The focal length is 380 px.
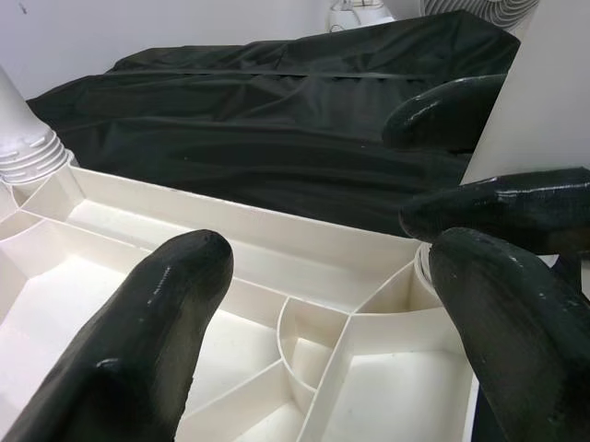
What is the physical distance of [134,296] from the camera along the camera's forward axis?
0.210 ft

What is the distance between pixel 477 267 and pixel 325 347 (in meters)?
0.124

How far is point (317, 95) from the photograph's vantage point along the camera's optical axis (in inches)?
18.05

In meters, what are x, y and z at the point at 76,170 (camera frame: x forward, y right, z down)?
(0.295, -0.176, -0.040)

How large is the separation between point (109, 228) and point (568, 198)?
0.282 meters

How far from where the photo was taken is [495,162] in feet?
0.394

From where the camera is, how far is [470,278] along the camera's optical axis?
82mm

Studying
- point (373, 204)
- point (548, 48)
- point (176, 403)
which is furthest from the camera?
point (373, 204)

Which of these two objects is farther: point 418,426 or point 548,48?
point 418,426

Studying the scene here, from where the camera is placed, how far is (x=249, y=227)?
24.1cm

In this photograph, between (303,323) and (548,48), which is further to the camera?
(303,323)

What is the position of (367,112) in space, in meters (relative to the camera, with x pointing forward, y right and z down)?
(0.403, 0.075, -0.116)

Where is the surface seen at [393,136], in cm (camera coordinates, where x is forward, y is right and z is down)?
(14.8, 3.8, -3.3)

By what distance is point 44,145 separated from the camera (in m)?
0.290

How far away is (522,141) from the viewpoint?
110 millimetres

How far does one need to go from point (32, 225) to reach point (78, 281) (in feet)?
0.205

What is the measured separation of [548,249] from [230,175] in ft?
0.927

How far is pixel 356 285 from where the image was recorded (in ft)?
0.689

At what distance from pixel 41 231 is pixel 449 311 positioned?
11.15 inches

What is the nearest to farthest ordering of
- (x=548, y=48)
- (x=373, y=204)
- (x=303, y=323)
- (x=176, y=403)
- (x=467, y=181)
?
(x=176, y=403)
(x=548, y=48)
(x=467, y=181)
(x=303, y=323)
(x=373, y=204)

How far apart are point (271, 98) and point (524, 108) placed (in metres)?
0.409

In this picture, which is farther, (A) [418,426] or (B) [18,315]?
(B) [18,315]

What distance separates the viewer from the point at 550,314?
60 millimetres
